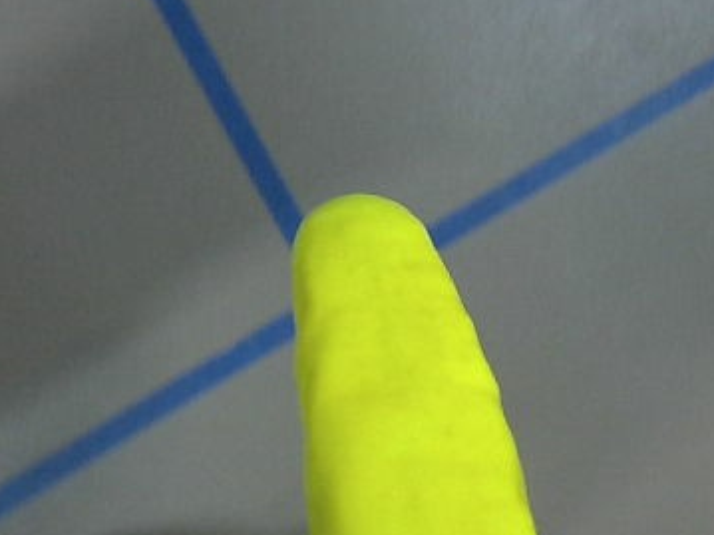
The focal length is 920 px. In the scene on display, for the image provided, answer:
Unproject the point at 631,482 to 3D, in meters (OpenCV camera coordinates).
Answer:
(0.112, 0.088, 0.372)

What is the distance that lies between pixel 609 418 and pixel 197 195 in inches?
7.31

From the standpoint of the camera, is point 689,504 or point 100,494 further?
point 689,504

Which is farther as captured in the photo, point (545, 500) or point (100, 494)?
point (545, 500)

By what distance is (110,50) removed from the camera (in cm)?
33.4

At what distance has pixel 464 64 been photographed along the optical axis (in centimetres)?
35.5

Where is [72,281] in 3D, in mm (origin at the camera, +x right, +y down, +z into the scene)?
(-103, 5, 335)

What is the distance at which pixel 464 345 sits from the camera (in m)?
0.18

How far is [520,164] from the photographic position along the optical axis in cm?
35.9

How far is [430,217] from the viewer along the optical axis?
13.95 inches

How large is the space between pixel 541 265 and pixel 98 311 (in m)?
0.17

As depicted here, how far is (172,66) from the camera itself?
33.8 cm

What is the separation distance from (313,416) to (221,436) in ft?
0.61

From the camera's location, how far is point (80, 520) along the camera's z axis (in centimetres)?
33.8

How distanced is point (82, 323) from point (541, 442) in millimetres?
183

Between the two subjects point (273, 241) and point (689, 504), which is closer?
point (273, 241)

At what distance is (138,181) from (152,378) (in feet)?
0.24

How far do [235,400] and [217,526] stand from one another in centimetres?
4.8

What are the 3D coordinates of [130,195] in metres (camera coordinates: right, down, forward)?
(-0.083, -0.026, 0.337)

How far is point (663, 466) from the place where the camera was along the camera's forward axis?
0.37 metres

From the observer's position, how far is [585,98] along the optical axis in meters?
0.36
